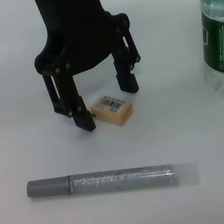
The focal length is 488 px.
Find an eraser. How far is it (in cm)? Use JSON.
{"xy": [111, 109], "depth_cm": 43.8}
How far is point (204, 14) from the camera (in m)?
0.424
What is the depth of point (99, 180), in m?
0.374
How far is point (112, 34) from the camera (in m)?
0.406
